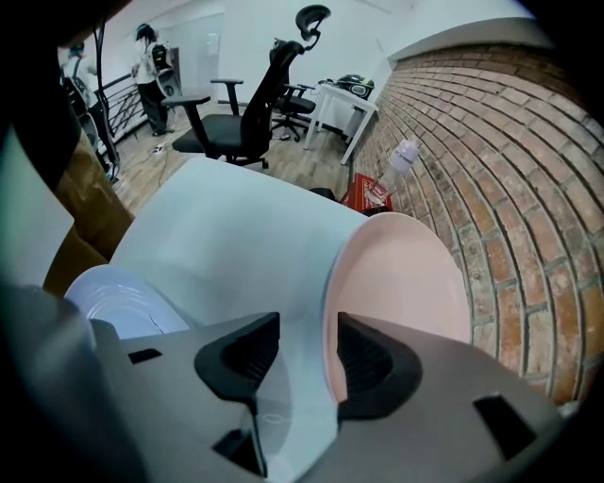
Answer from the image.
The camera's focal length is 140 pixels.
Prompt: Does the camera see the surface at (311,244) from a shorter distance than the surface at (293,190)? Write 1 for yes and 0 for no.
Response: 1

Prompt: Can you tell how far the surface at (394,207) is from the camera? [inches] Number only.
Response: 24.2

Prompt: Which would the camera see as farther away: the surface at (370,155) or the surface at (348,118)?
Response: surface at (348,118)

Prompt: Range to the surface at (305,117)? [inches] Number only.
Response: 73.4

